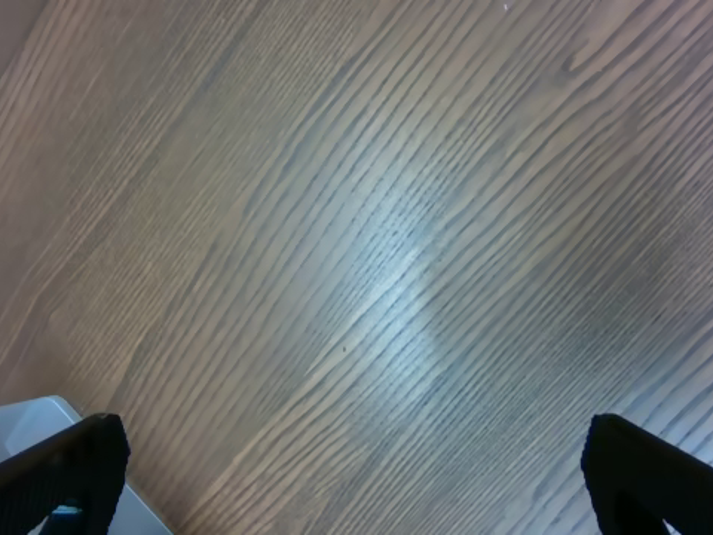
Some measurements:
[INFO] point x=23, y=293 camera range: 0.416 m.
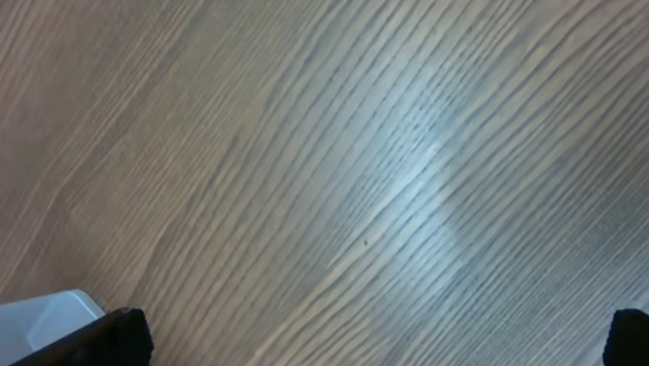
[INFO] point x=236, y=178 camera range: 0.382 m.
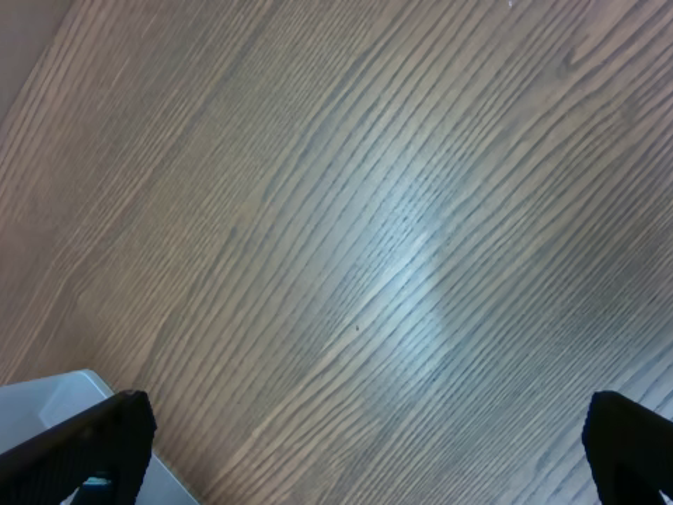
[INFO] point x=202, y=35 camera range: 0.381 m.
